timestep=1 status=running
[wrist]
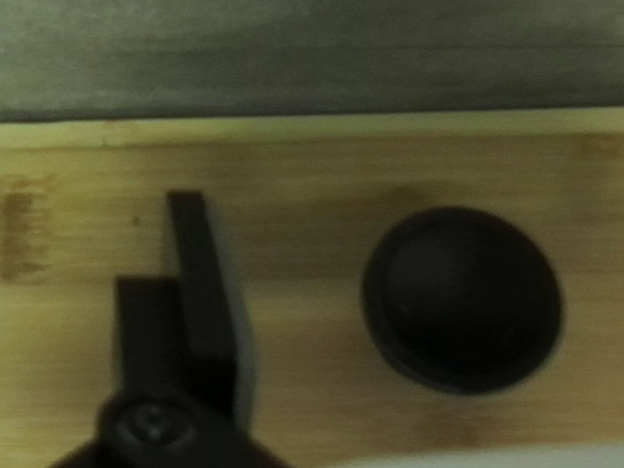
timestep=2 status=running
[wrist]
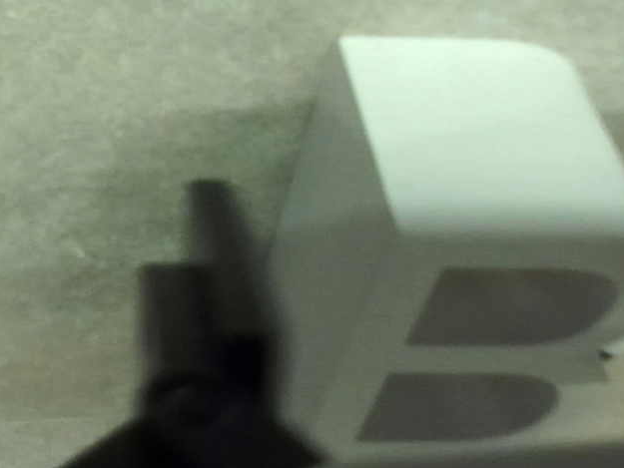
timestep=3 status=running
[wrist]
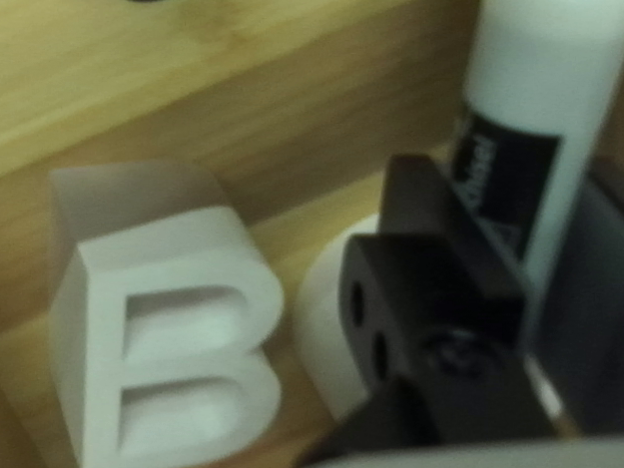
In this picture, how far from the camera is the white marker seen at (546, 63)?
The depth is 14 centimetres.

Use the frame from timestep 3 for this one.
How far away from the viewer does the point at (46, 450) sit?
Depth: 30 centimetres.

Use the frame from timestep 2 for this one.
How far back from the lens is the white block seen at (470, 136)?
17 centimetres from the camera.

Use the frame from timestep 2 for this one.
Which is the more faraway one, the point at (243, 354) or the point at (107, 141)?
The more distant is the point at (107, 141).

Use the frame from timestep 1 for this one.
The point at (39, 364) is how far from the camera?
Close to 18 centimetres.

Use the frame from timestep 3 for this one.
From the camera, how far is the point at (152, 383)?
Looks like 25 centimetres.

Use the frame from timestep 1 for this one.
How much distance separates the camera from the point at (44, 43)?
It's about 18 centimetres away.

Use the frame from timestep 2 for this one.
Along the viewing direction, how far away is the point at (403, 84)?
I'd say 17 centimetres.

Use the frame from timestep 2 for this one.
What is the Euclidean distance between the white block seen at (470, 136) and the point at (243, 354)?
I'd say 6 centimetres.

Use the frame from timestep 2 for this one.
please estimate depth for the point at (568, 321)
The camera is 17 centimetres from the point at (568, 321).

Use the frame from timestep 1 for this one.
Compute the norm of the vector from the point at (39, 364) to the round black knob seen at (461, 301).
About 7 centimetres apart.

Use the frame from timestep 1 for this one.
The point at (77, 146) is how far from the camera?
The point at (77, 146) sits about 20 centimetres away.

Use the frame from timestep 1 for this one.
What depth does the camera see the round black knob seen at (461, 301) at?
18 centimetres from the camera.

